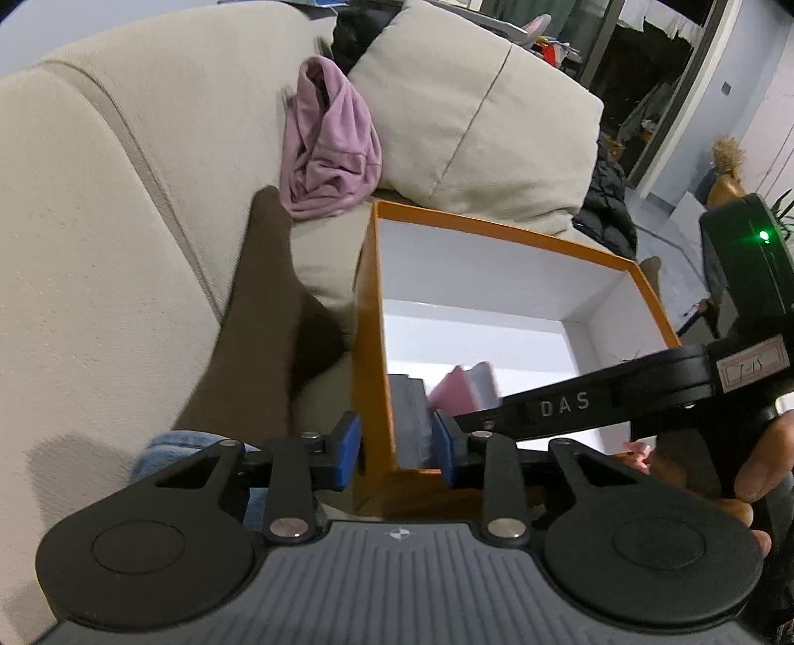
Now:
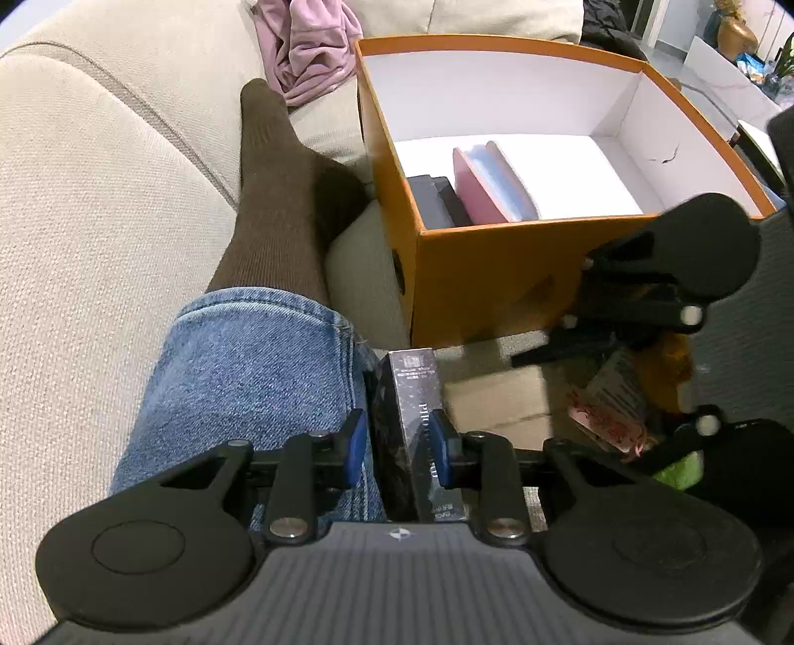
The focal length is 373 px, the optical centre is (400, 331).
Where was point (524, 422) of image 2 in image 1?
hidden
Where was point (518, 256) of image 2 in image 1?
hidden
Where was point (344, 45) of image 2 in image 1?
[360, 172]
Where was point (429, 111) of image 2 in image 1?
[421, 279]
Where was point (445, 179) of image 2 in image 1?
[421, 382]
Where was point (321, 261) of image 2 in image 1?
[290, 407]
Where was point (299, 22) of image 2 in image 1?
[327, 138]
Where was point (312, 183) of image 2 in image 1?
[297, 325]
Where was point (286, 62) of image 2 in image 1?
[302, 172]
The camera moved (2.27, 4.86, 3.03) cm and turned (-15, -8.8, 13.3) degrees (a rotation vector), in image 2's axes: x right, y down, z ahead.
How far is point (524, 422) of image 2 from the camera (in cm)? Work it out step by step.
Match in image 1: hidden, so can't triangulate
Depth by eye ~ 20.6 cm
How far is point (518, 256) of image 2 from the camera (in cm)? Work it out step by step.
Match in image 1: hidden, so can't triangulate
Depth by eye ~ 14.7 cm
